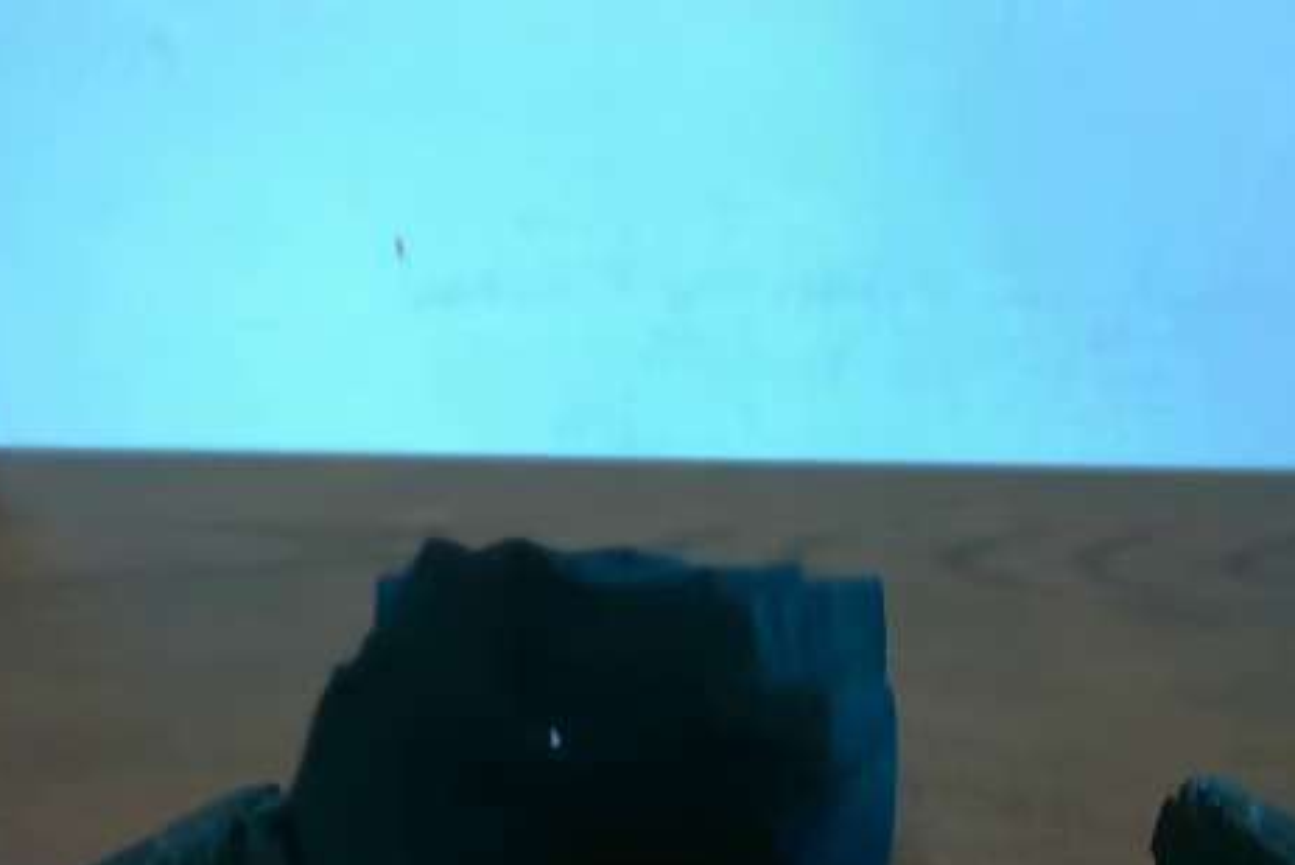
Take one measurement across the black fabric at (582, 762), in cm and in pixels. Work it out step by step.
Physical size: about 21.7 cm
Edges: (311, 728), (822, 793)
Apparent size = sqrt((822 - 311)^2 + (793 - 728)^2) = 515 px
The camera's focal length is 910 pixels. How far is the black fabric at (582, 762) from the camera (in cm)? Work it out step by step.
Distance = focal length * physical size / apparent size = 910 * 21.7 / 515 = 38.3 cm
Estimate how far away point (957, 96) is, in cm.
52.2
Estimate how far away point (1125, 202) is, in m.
0.564
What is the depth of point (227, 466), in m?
0.674
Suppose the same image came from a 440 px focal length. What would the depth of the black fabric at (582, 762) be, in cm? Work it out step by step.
Distance = focal length * physical size / apparent size = 440 * 21.7 / 515 = 18.5 cm
